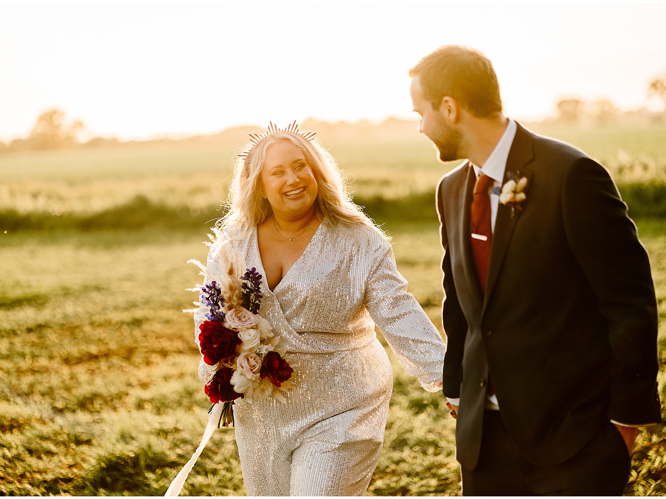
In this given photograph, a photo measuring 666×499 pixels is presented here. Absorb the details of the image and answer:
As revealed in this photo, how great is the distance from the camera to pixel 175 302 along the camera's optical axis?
37.2 ft

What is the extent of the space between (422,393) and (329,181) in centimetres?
360

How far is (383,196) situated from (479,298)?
18.8 metres

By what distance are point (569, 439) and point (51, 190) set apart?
25.4m

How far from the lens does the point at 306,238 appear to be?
3617mm

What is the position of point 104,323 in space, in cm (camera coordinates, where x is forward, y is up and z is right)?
(1007, -119, -366)

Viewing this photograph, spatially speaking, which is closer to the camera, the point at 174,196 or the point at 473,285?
the point at 473,285

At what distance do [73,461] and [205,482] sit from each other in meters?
1.27

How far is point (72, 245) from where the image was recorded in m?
18.0

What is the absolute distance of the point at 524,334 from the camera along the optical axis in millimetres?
2301

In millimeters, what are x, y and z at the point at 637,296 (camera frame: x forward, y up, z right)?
(2124, -157, 1007)

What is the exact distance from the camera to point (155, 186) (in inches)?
975

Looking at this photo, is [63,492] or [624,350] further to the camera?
[63,492]

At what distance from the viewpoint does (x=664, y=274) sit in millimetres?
10784

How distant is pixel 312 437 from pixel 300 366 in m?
0.38

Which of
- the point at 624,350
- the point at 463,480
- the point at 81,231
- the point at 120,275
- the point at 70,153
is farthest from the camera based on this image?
the point at 70,153

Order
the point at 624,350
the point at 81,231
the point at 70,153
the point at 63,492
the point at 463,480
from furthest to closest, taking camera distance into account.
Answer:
1. the point at 70,153
2. the point at 81,231
3. the point at 63,492
4. the point at 463,480
5. the point at 624,350

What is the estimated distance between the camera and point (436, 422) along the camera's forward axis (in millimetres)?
5940

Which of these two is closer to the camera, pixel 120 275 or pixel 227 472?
pixel 227 472

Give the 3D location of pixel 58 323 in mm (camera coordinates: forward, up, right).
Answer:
(10126, -1201, -4437)

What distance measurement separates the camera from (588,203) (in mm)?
2135

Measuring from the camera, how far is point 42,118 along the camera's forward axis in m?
35.1

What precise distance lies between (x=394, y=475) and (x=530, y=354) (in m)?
3.14
